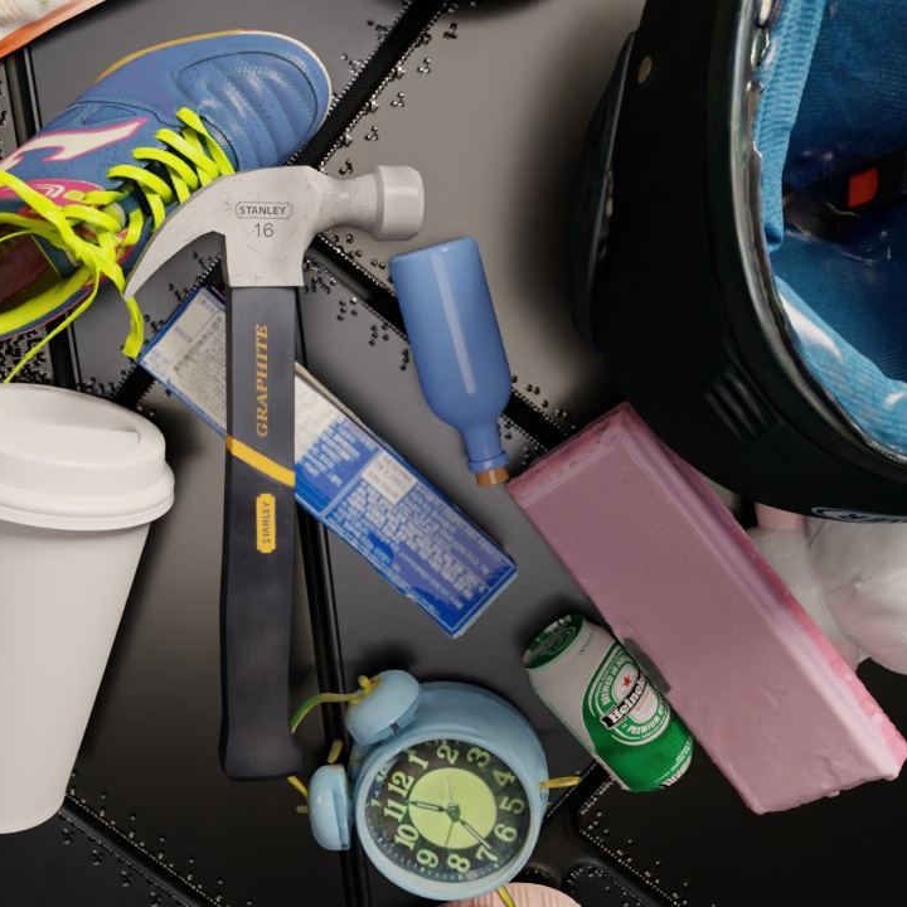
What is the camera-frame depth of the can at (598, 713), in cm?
64.7
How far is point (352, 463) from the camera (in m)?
0.595
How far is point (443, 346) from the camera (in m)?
0.594
